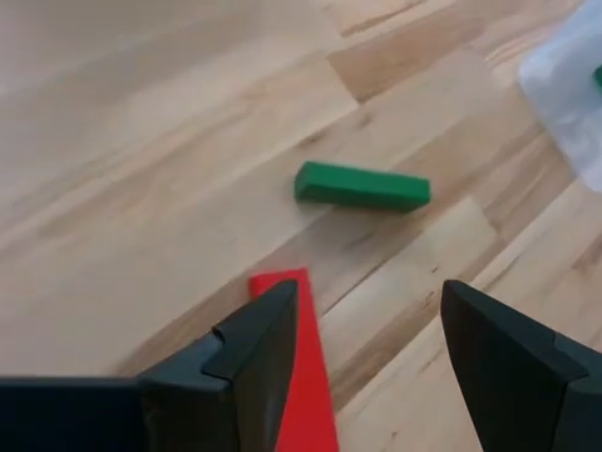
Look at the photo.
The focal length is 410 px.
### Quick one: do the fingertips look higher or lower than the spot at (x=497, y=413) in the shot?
Higher

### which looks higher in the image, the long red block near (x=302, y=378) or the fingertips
The fingertips

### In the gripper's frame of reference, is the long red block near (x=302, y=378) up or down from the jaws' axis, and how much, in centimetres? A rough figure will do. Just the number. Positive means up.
-8

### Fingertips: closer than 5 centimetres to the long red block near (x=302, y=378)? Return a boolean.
False

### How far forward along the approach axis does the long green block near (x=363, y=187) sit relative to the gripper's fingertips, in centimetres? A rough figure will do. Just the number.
11

